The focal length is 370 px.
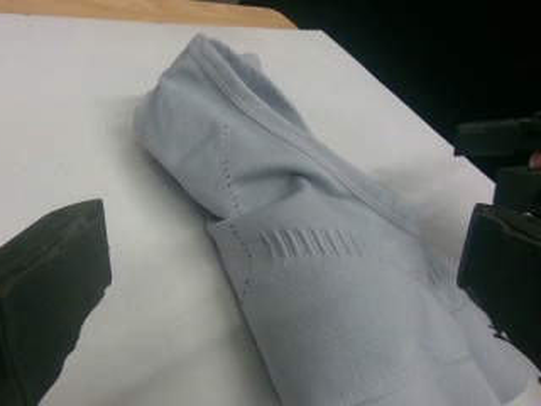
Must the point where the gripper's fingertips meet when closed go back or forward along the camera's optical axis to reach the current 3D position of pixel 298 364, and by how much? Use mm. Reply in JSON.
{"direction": "forward", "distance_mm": 55}

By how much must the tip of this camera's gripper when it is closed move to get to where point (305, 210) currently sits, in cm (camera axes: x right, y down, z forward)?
(1.6, -0.4, 9.0)

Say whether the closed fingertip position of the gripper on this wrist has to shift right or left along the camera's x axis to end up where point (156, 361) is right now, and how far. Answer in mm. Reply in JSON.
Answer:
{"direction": "left", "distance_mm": 57}

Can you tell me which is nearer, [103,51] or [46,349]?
[46,349]

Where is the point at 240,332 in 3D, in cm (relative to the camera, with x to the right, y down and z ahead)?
(-1.6, 7.0, 19.8)

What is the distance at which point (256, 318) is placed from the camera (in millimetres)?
189

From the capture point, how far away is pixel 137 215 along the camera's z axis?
21.6cm

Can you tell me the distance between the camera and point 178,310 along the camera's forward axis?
190 mm

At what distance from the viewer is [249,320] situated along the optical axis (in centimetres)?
19.2

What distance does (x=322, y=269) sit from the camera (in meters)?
0.187

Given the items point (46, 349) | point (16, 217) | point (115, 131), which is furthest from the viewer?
point (115, 131)

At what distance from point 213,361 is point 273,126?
137mm

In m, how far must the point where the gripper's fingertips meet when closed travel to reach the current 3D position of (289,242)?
0.083

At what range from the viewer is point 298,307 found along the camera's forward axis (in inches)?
7.08

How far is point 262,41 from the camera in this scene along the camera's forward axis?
17.76 inches

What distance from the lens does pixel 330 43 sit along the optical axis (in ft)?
1.778

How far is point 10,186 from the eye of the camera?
19.3 centimetres

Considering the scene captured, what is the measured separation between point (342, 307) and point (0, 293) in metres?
0.153

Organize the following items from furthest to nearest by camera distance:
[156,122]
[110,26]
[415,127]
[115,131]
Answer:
[415,127], [110,26], [115,131], [156,122]

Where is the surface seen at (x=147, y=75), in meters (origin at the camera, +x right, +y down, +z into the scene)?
(-0.106, -0.110, 0.311)

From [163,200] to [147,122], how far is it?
0.050 meters

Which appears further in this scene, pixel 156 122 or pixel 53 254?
pixel 156 122

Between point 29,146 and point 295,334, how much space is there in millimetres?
190

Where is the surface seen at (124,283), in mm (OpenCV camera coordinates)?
(-76, 42, 187)

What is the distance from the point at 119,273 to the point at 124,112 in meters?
0.135

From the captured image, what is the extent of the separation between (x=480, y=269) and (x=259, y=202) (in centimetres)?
14.2

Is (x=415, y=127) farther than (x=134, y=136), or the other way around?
(x=415, y=127)
